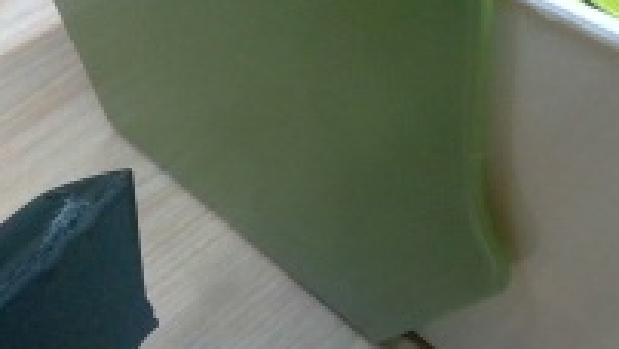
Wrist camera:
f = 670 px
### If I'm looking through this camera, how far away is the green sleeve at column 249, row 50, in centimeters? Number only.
12.3

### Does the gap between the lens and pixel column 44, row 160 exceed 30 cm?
No

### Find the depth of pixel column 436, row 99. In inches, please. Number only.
3.6

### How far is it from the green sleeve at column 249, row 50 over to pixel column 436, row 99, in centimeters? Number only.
4.5

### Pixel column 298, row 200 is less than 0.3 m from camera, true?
Yes

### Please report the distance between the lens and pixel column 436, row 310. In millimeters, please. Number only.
131

